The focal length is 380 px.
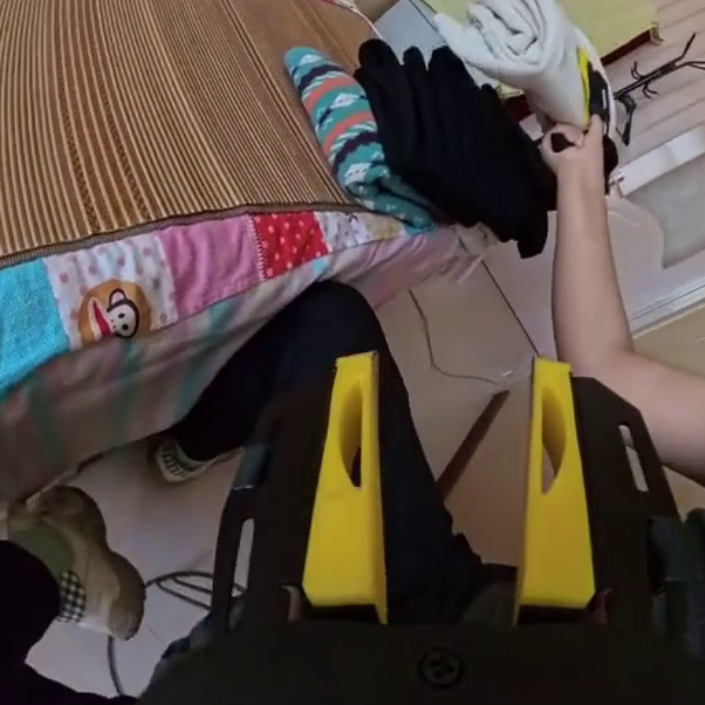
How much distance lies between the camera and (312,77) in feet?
2.08

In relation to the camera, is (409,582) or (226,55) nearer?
(409,582)

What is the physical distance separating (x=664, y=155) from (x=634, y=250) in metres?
0.65

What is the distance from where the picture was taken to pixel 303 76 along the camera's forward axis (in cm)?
64.1

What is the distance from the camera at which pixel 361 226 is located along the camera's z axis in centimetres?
62.3

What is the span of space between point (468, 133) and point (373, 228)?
22.8 cm

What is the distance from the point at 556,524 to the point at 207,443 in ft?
1.84

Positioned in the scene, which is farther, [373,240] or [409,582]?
[373,240]

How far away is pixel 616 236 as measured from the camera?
1958mm

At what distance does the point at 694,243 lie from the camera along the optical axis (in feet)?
5.62

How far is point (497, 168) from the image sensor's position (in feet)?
2.01

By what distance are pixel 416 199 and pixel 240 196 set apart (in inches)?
13.36

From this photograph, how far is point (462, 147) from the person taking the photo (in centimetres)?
56.6

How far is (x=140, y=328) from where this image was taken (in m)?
0.35

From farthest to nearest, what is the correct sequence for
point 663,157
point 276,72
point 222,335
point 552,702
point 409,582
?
point 663,157 > point 276,72 > point 222,335 > point 409,582 > point 552,702

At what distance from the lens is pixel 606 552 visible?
0.182 feet

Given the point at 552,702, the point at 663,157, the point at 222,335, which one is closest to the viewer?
the point at 552,702

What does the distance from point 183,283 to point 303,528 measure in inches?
14.51

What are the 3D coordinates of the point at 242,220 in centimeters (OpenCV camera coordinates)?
(-13.7, -15.5, 45.0)

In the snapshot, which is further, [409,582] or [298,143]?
[298,143]

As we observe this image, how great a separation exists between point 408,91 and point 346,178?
0.19 metres

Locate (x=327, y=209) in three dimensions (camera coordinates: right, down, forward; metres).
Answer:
(-0.045, -0.215, 0.574)

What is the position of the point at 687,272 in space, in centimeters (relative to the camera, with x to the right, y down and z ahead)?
(208.6, -55.3, 180.0)
